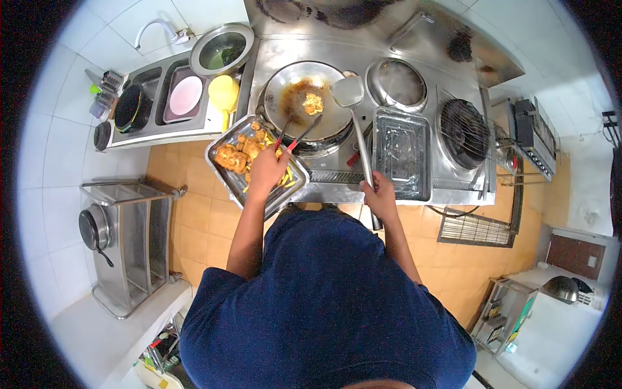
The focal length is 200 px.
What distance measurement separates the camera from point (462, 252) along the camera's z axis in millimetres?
1689

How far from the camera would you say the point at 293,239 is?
473 mm

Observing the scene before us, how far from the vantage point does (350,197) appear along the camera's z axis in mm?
743

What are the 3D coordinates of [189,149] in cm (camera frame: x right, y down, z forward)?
(-102.1, -34.0, 125.8)

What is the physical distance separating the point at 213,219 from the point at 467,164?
1749mm

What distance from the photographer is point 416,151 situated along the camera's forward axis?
2.318 feet

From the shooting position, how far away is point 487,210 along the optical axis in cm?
161.3

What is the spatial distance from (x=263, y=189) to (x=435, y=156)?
0.795 metres

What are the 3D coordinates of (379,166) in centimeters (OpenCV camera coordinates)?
(20.1, -9.7, 67.7)

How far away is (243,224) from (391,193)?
36.2 centimetres

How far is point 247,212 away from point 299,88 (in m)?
0.520

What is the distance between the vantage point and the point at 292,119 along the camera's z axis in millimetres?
707

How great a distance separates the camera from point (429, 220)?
161.1cm

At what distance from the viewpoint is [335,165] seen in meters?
0.767

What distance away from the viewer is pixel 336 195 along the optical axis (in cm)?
72.6

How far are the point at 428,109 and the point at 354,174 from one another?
496 mm

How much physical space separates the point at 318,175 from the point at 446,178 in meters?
0.634

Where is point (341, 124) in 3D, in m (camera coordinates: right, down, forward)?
(0.071, -0.265, 0.726)
